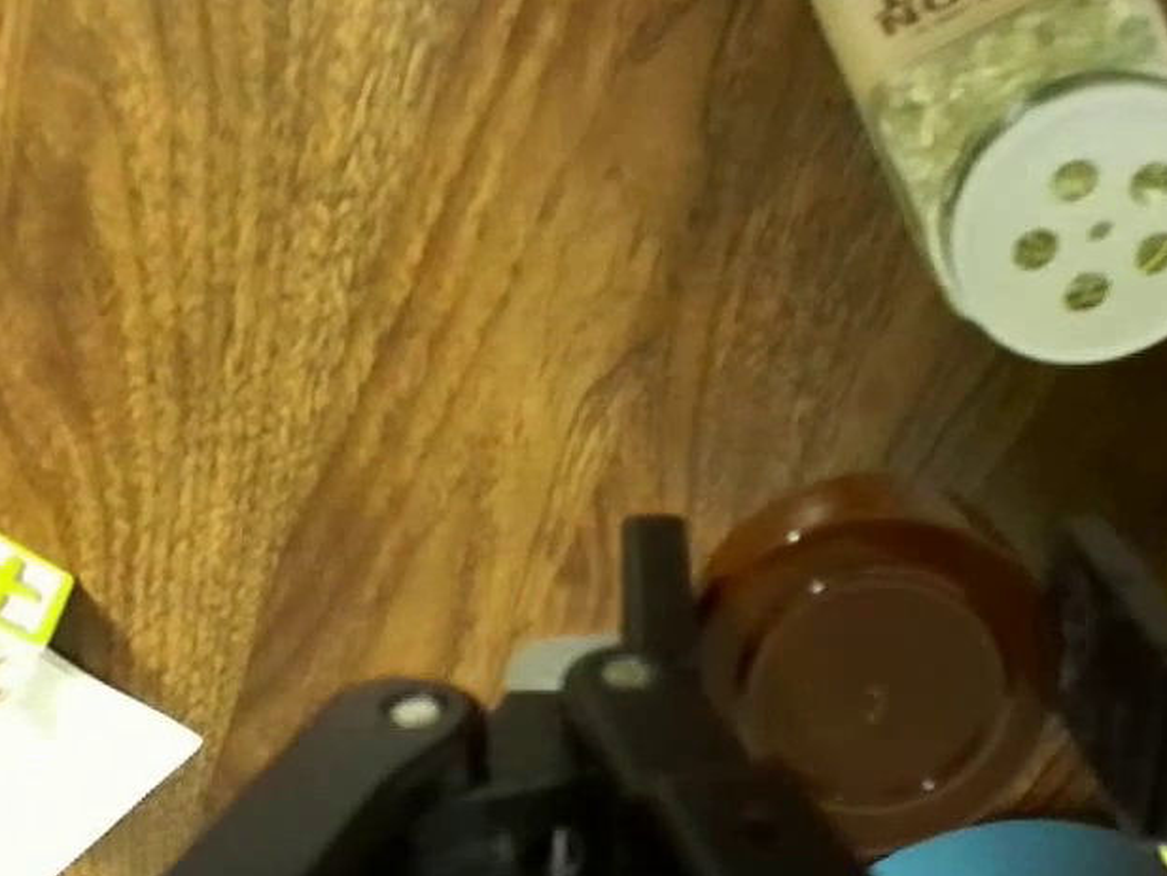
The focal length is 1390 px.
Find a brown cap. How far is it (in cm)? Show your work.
Pixel: (874, 638)
Edge pixels: (744, 522), (1018, 780)
Apparent size = √((1018 - 744)² + (780 - 522)²) = 376 px
Real size ≈ 4.5 cm
Distance from the camera = focal length · real size / apparent size = 1390 · 4.5 / 376 = 16.6 cm
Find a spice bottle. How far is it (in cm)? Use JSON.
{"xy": [1050, 127], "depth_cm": 17.7}
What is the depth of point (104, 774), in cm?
37.5
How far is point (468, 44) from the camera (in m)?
0.272
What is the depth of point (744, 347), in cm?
31.0
